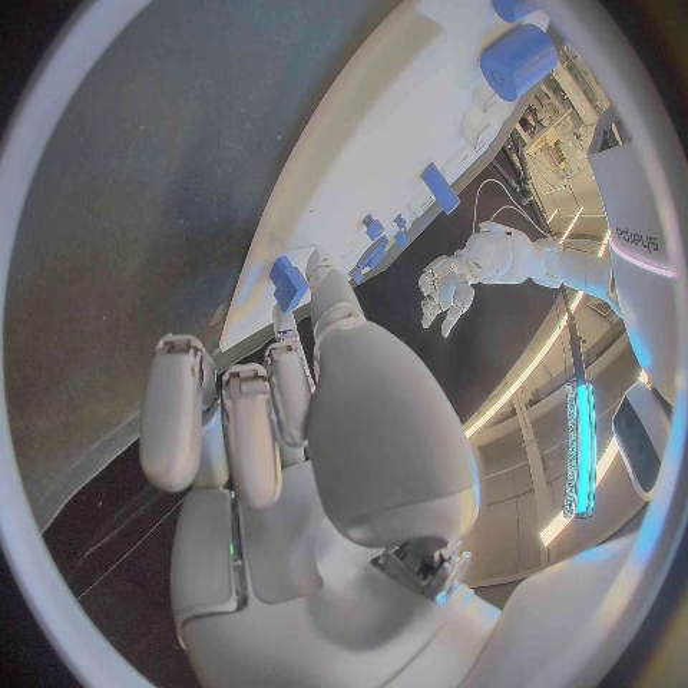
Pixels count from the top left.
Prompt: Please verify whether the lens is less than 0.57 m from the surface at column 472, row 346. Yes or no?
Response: No.

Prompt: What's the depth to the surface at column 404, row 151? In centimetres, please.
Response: Roughly 8.7 cm.

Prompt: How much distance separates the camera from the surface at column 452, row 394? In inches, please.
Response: Roughly 47.7 in.

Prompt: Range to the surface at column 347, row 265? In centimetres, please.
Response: Roughly 27.4 cm.

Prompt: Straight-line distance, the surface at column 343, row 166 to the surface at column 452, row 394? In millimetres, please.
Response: Roughly 1444 mm.

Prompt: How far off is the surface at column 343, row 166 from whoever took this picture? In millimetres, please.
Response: Roughly 71 mm.

